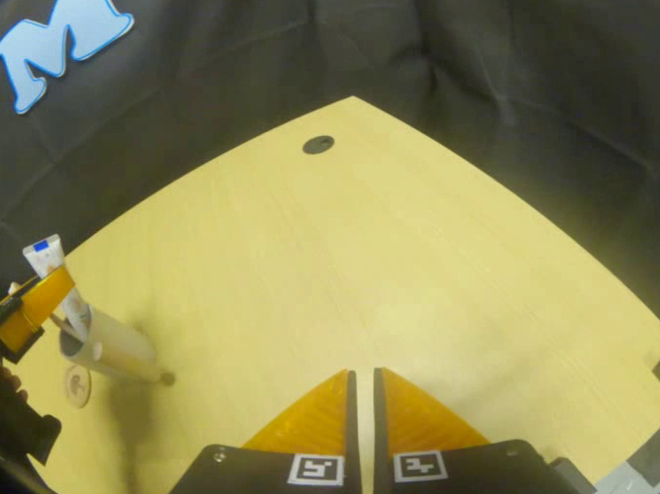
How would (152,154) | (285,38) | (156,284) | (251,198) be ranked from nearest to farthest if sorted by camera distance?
(156,284) < (251,198) < (285,38) < (152,154)

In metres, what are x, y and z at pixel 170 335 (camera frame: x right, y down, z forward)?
(-0.203, 0.125, 0.342)

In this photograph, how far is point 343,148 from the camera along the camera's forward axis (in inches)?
19.43

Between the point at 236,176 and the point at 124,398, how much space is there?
1.483 feet

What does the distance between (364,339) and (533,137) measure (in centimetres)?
47.6

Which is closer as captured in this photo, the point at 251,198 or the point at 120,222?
the point at 251,198

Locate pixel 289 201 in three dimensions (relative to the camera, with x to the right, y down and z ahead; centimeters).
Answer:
(-5.9, -7.4, 44.1)

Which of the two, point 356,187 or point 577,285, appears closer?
point 577,285

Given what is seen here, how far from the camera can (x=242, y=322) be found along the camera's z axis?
326 mm

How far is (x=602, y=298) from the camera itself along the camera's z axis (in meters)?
0.21

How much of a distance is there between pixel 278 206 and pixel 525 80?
1.538ft

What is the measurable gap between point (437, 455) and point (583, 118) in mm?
509

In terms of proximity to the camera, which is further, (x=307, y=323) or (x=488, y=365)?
(x=307, y=323)

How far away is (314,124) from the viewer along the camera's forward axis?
591 mm

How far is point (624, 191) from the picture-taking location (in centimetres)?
30.0

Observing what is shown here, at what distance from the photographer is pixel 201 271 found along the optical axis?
1.308ft

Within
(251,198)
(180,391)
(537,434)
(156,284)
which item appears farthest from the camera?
(251,198)

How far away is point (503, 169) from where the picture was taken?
0.54m

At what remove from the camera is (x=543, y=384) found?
0.619 feet

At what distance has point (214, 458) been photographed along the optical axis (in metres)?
0.07

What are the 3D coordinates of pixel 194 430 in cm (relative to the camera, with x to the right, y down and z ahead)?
(-14.8, 21.7, 25.2)

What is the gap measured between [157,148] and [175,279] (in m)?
0.40

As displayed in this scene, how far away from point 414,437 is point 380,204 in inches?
12.95
